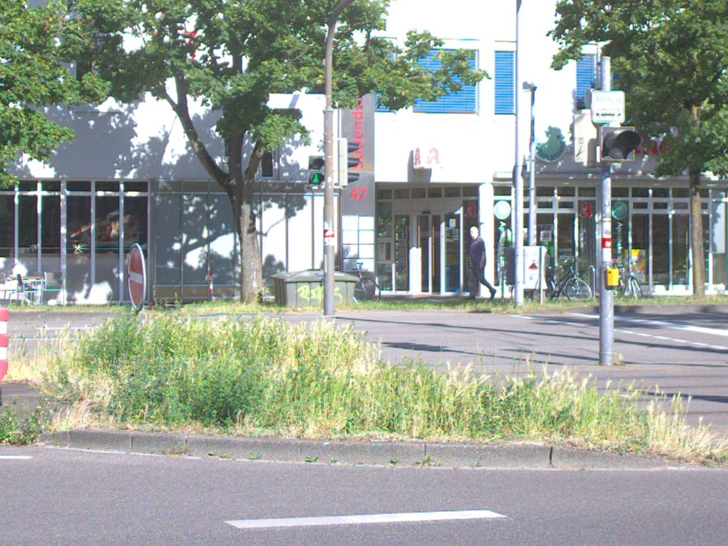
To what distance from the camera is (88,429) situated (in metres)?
14.1

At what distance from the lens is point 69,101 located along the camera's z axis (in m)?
45.2

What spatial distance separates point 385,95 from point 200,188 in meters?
5.26

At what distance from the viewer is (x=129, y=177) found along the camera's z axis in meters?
49.9

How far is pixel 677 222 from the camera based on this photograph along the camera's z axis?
56.1 m

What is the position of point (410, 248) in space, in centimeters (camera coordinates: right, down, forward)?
(125, -66, 5600)

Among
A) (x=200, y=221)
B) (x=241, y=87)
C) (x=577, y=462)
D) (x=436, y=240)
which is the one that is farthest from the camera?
(x=436, y=240)

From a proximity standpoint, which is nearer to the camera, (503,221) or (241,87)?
(241,87)

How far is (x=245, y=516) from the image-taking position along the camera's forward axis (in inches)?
426

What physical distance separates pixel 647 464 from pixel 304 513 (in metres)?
2.85

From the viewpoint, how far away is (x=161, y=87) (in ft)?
144

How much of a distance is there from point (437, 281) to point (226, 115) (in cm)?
825

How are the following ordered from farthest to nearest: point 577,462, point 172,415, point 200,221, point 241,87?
point 200,221 → point 241,87 → point 172,415 → point 577,462

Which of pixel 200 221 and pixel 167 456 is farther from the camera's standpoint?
pixel 200 221

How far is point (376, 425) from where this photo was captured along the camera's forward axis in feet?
45.5

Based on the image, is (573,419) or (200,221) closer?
(573,419)

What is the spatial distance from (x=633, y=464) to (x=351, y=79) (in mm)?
30362

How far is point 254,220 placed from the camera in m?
45.7

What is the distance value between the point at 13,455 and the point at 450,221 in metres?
42.1

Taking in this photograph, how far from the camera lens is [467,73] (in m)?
42.9

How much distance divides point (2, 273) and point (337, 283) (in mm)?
8870

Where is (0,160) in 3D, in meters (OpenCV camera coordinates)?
(-6.32, -1.95, 36.19)

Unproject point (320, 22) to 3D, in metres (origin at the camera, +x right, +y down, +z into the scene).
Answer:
(-0.95, -5.49, 46.07)
